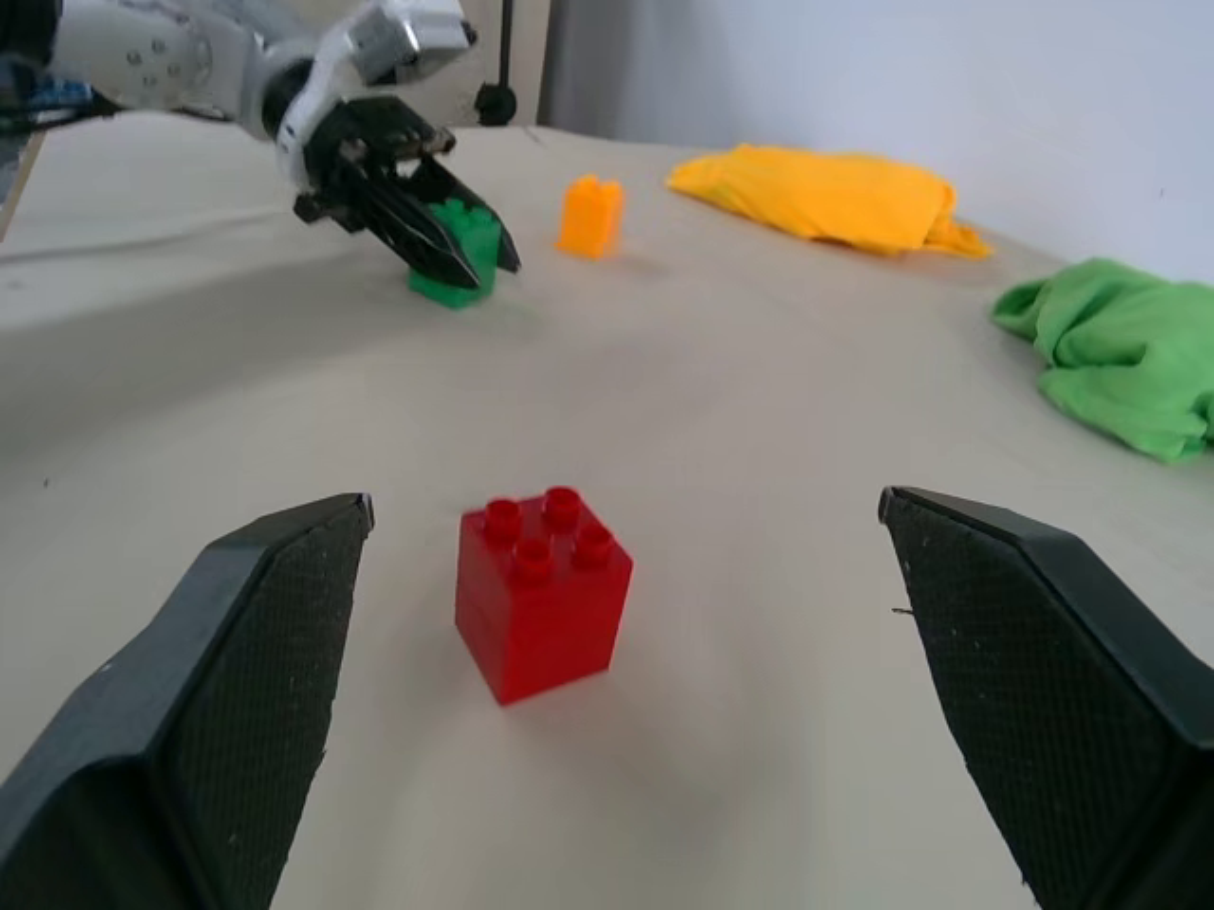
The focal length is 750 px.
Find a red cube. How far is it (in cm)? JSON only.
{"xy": [541, 590], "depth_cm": 16.9}
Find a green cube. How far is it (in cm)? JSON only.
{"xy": [473, 243], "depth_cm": 36.8}
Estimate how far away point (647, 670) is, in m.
0.199
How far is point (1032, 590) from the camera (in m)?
0.071
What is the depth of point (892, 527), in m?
0.102
